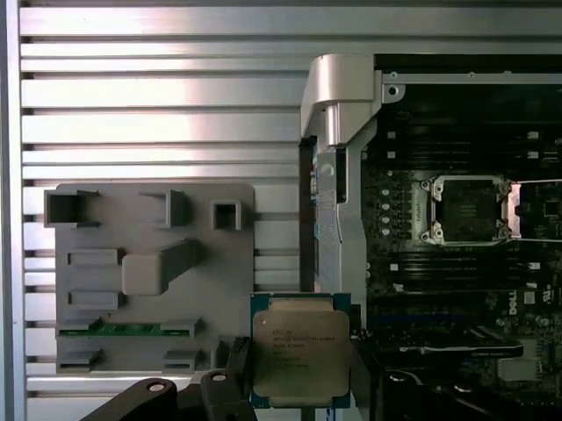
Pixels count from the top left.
[request] Guess how far the cpu at x=300, y=352 is from the lens.
a: 0.15 m
b: 0.23 m
[reply] a
[request] Tell me if the green strip at x=124, y=329 is beyond 0.9 m from the camera.
a: Yes
b: No
[reply] b
[request] which of the surface at x=51, y=244 and the surface at x=318, y=189 does the camera see from farther away
a: the surface at x=51, y=244
b: the surface at x=318, y=189
[reply] a
[request] depth check: the surface at x=438, y=314 beyond the surface at x=347, y=320?
a: No
b: Yes
[reply] b
